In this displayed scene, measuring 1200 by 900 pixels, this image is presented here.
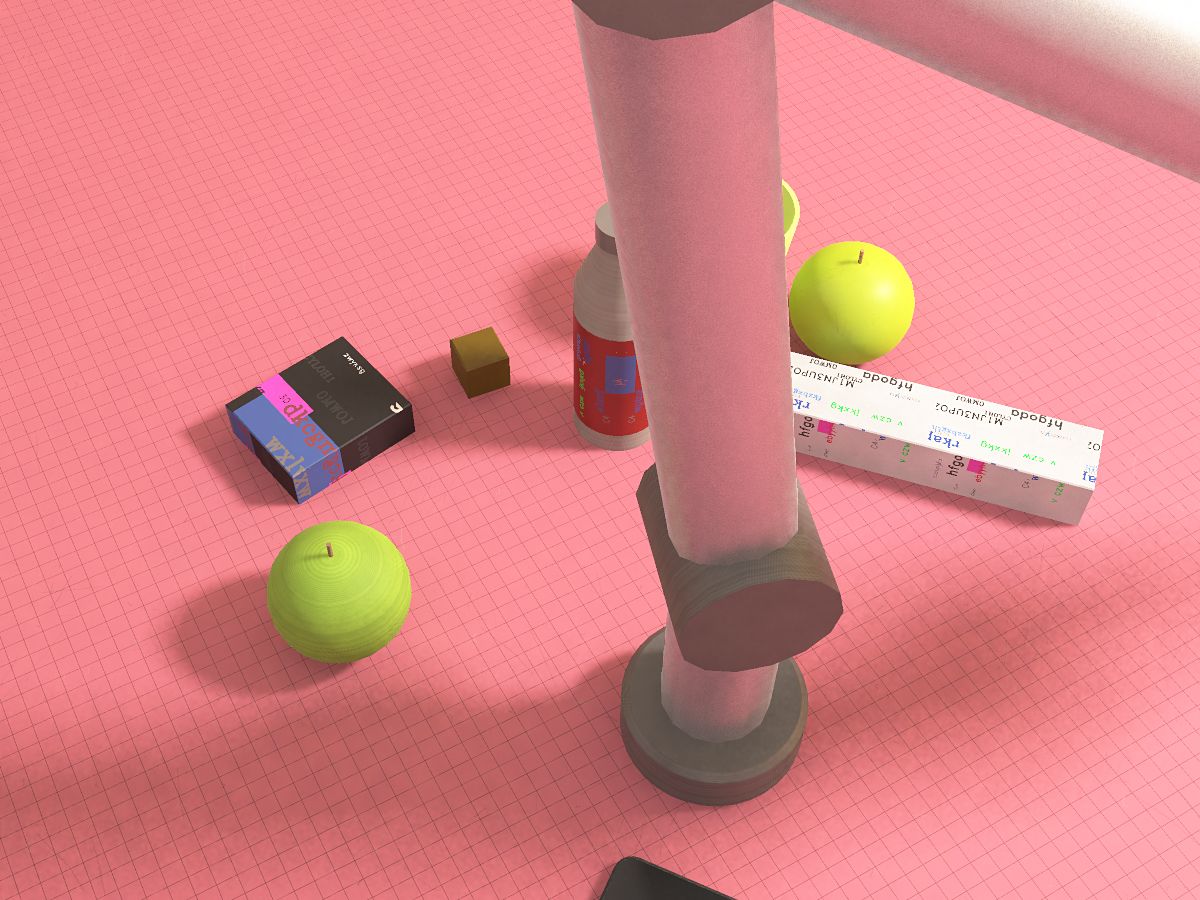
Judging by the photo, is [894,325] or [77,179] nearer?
[894,325]

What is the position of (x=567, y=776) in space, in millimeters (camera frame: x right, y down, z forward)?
(-17, 169, 779)

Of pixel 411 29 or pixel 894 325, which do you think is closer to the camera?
pixel 894 325

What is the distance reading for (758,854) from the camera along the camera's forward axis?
2.475 feet

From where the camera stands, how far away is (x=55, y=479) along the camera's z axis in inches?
35.08

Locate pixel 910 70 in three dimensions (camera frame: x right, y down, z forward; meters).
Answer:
(0.234, -0.286, 1.133)

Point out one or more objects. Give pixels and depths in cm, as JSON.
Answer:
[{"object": "block", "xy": [480, 362], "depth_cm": 91.3}]

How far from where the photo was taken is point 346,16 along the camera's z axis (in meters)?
1.17

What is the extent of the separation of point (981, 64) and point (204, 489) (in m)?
0.60

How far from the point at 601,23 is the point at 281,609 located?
47.2 centimetres

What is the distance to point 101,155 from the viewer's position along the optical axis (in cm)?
106.4

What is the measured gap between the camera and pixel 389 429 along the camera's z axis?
895 mm

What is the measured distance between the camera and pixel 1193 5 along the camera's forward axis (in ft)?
1.36

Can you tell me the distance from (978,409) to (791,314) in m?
0.13

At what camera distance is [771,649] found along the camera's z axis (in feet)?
2.17

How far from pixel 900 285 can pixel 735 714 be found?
0.31 meters

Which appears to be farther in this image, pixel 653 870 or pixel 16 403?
pixel 16 403

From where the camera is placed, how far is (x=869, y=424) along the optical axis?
877 millimetres
